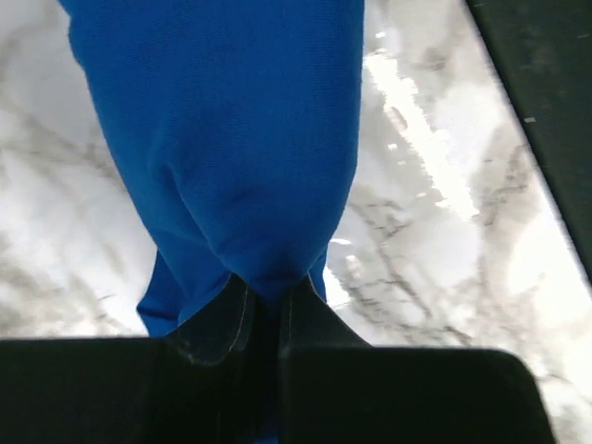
sensor-to-point column 560, row 23 distance:
7 inches
point column 273, row 116 distance from lens:
4 inches
range to point column 131, row 145:
5 inches
